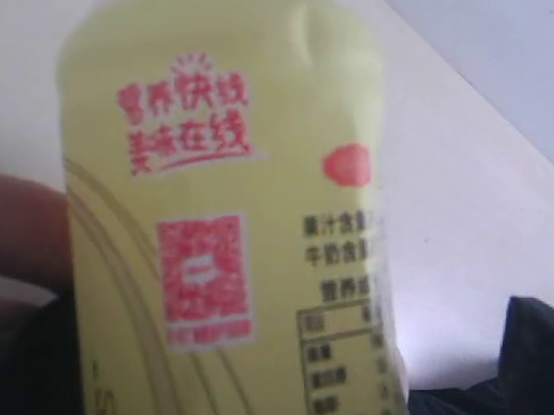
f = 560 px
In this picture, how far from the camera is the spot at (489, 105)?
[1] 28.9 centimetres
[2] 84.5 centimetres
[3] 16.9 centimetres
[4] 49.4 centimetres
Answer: 4
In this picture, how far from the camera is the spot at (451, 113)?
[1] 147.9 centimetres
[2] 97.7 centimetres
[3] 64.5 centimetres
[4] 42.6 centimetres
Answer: 4
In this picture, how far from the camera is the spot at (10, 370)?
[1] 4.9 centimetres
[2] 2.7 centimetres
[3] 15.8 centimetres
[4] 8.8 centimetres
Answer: 4
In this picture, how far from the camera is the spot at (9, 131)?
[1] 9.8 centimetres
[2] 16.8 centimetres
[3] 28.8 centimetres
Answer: 2
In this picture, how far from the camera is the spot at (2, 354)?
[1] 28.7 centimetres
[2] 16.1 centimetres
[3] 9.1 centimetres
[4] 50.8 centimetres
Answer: 3
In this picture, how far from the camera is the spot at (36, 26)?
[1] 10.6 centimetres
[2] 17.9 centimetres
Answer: 2
